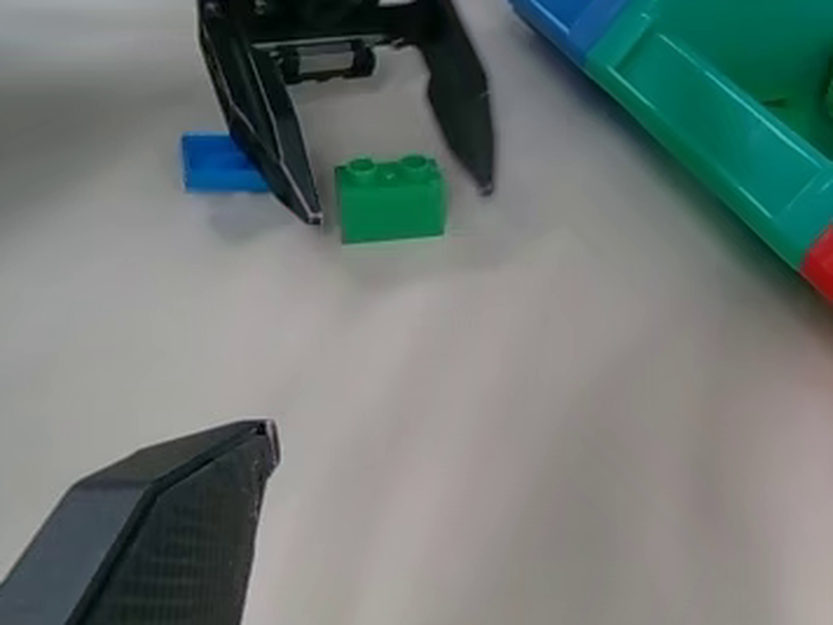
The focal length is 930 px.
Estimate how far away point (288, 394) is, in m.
0.24
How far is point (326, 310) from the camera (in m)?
0.27
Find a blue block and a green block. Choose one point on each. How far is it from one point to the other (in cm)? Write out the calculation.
Blue block: at (216, 169), depth: about 28.8 cm
Green block: at (391, 200), depth: about 27.9 cm
Difference in the image plane: about 5.8 cm
Depth difference = 28.8 - 27.9 = 0.9 cm
Distance = sqrt(difference in the image plane^2 + depth difference^2) = sqrt(5.8^2 + 0.9^2) = 5.9 cm
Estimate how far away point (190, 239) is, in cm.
28.4
